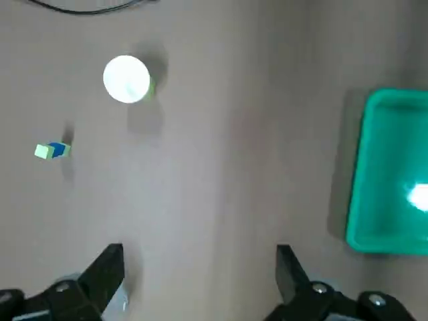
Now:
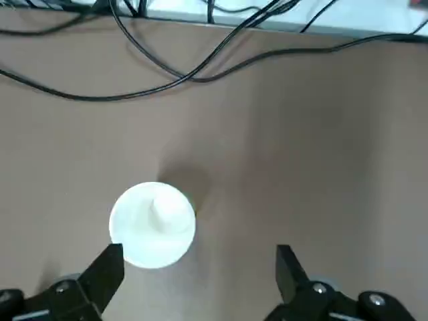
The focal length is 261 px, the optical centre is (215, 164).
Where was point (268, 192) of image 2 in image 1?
[198, 73]
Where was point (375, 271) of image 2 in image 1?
[261, 118]
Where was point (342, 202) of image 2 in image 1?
[242, 77]
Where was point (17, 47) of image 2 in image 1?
out of view
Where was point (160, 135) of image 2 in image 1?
[129, 38]
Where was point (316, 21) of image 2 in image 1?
out of view
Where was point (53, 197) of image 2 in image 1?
[64, 81]
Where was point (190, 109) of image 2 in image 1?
[147, 19]
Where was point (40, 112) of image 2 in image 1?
[46, 23]
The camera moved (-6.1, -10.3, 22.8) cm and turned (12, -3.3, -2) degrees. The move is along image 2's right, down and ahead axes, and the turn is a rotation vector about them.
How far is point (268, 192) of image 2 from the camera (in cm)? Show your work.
Match in image 1: (198, 73)
Lens distortion: small
With the camera's turn undone = (198, 73) rotated by (-12, 3.3, 2) degrees = (216, 131)
Disparity in y = 131 − 192 = -61 px
Pixels from centre = 131 − 164 = -33 px
Depth = (focal length × move down − pixels from centre × move ahead) ÷ disparity = (261 × (-10.3) − (-33) × 22.8) ÷ (-61) = (-2688.3 − (-752.4)) ÷ (-61) = -1935.9 ÷ (-61) = 31.7 cm
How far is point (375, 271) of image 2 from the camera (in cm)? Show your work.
Match in image 1: (261, 118)
Lens distortion: small
With the camera's turn undone = (261, 118) rotated by (-12, 3.3, 2) degrees = (277, 175)
Disparity in x = 277 − 375 = -98 px
Pixels from centre = 277 − 215 = 62 px
Depth = (focal length × move right − pixels from centre × move ahead) ÷ disparity = (261 × (-6.1) − 62 × 22.8) ÷ (-98) = (-1592.1 − 1413.6) ÷ (-98) = -3005.7 ÷ (-98) = 30.7 cm
